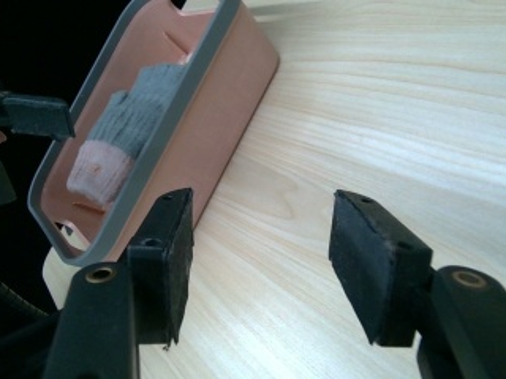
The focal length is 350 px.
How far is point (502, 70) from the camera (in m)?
0.20
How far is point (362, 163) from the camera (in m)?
0.24
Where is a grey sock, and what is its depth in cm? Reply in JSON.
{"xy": [132, 119], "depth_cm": 32.8}
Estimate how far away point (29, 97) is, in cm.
21.0
